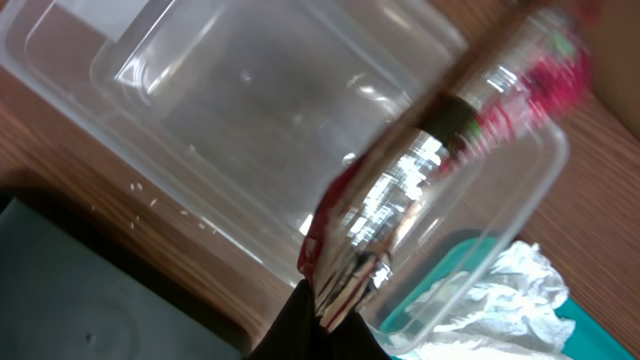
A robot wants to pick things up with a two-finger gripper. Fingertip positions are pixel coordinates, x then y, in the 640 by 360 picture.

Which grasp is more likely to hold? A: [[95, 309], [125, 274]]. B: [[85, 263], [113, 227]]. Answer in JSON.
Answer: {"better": "B", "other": "misses"}

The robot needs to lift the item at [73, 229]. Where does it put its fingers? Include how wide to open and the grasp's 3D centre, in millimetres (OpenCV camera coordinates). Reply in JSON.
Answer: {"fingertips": [[83, 254], [106, 226]], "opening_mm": 31, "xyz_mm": [-198, 52, 281]}

